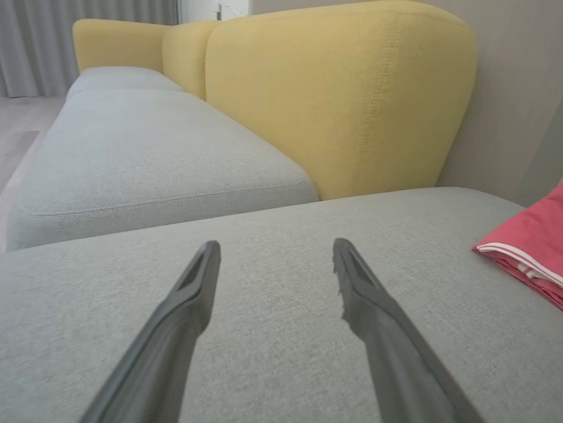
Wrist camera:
> Between pixel (x=224, y=50) and pixel (x=245, y=258), which is nearer the lens?
pixel (x=245, y=258)
> In this picture, how far from the camera is pixel (x=130, y=44) (meters)?
2.223
> Is pixel (x=497, y=211) more distant from the camera than 0.2 m? Return a boolean.
true
> Is it pixel (x=33, y=288) or pixel (x=417, y=229) that's farther from the camera?
pixel (x=417, y=229)
> How far apart, point to point, are pixel (x=130, y=44) and pixel (x=143, y=201) (meters)?
2.393
